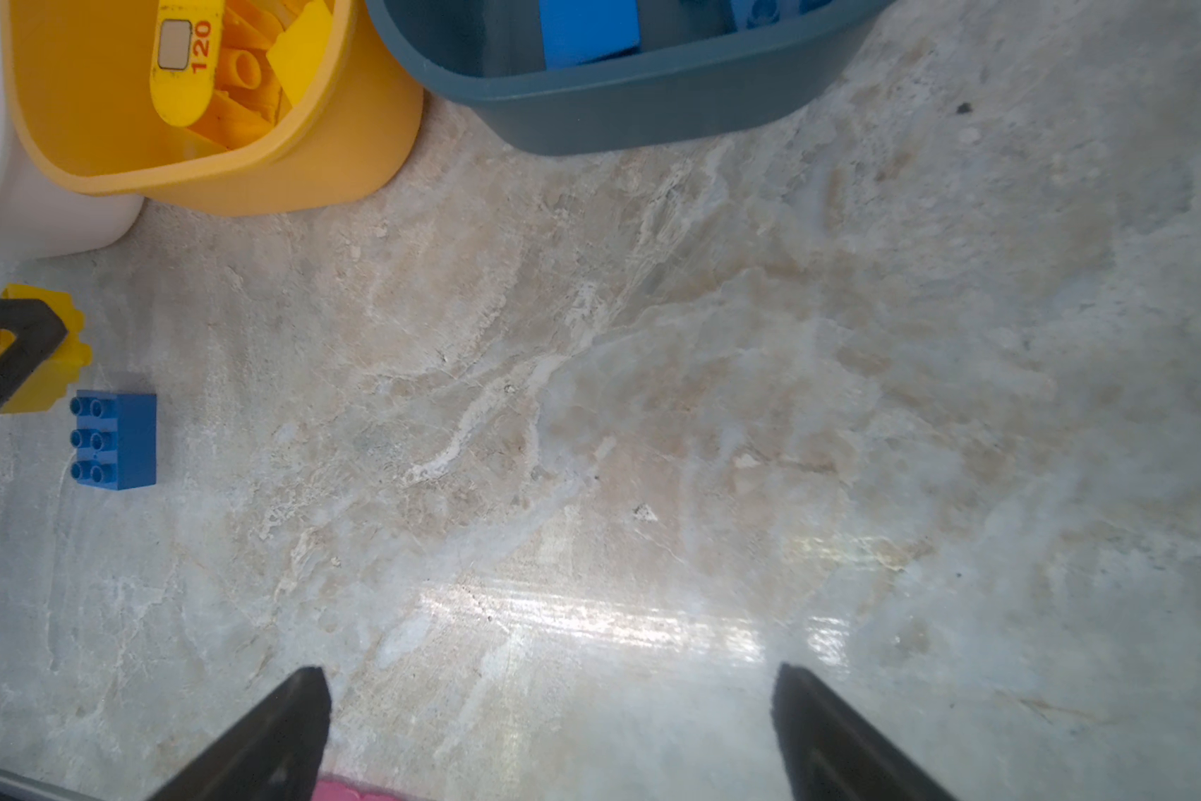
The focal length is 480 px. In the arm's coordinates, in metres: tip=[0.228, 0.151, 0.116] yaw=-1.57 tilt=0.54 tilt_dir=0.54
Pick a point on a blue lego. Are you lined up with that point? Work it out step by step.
Blue lego: at (114, 418)
Going straight down, the gripper lands at: (622, 551)
Offset right in the image ≈ -0.260 m
Offset up in the image ≈ 0.052 m
Image right, in the arm's axes = (cos(yaw), sin(yaw)) = (cos(-1.57), sin(-1.57)) = (0.001, -1.000)
Image up, in the arm's axes = (-sin(yaw), cos(yaw)) = (1.000, 0.001)
Move = offset right × image right + offset up × image up = -0.260 × (0.001, -1.000) + 0.052 × (1.000, 0.001) = (0.052, 0.260) m
Target = tip + move = (0.228, 0.151) + (0.052, 0.260) = (0.280, 0.411) m
Length of the move = √(0.052² + 0.260²) = 0.265 m
Lined up (within 0.02 m)? 0.265 ≥ 0.02, so no
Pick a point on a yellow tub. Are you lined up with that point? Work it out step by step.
Yellow tub: at (100, 142)
Going straight down, the gripper lands at: (622, 551)
Offset right in the image ≈ -0.220 m
Offset up in the image ≈ 0.165 m
Image right, in the arm's axes = (cos(yaw), sin(yaw)) = (cos(-1.57), sin(-1.57)) = (0.001, -1.000)
Image up, in the arm's axes = (-sin(yaw), cos(yaw)) = (1.000, 0.001)
Move = offset right × image right + offset up × image up = -0.220 × (0.001, -1.000) + 0.165 × (1.000, 0.001) = (0.165, 0.220) m
Target = tip + move = (0.228, 0.151) + (0.165, 0.220) = (0.393, 0.371) m
Length of the move = √(0.165² + 0.220²) = 0.275 m
Lined up (within 0.02 m)? 0.275 ≥ 0.02, so no
